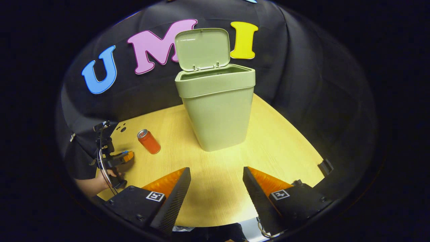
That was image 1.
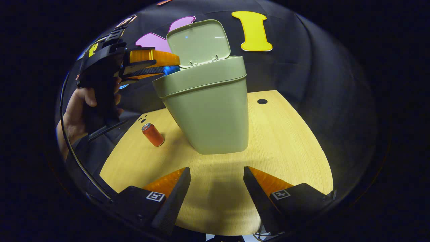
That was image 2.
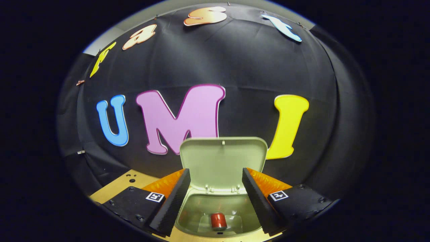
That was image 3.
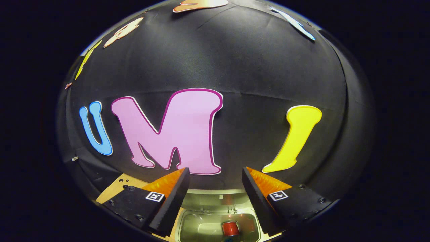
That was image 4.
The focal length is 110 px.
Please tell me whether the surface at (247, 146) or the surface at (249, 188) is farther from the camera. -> the surface at (247, 146)
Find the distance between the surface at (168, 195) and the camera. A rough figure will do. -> about 0.07 metres
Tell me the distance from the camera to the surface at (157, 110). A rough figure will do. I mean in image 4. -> about 0.24 metres
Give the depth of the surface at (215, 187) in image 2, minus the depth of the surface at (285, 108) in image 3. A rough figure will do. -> -0.05 metres
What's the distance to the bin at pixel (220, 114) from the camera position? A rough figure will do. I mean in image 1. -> about 0.28 metres
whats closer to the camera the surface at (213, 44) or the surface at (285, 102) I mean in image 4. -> the surface at (213, 44)
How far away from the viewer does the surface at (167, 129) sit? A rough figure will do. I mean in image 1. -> about 0.53 metres
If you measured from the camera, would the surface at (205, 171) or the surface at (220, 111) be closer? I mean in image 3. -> the surface at (205, 171)
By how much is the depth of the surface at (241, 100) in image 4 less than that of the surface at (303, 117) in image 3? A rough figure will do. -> 0.09 metres
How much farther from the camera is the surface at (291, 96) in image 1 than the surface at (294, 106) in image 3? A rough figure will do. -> 0.33 metres
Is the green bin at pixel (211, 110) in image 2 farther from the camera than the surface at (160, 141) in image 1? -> no
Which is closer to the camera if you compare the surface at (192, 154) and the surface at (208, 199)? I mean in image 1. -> the surface at (208, 199)
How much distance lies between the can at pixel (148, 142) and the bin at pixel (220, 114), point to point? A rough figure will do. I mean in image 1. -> about 0.30 metres
